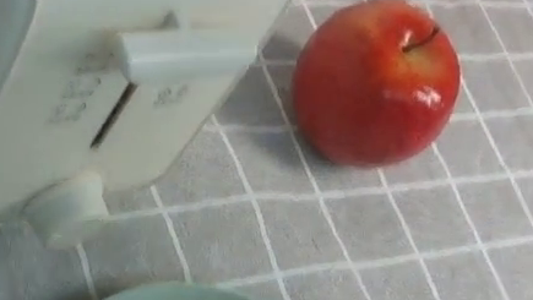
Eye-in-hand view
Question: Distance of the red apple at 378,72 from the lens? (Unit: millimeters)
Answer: The camera is 516 millimeters from the red apple at 378,72.

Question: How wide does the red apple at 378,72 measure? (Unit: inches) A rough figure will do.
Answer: Close to 3 inches.

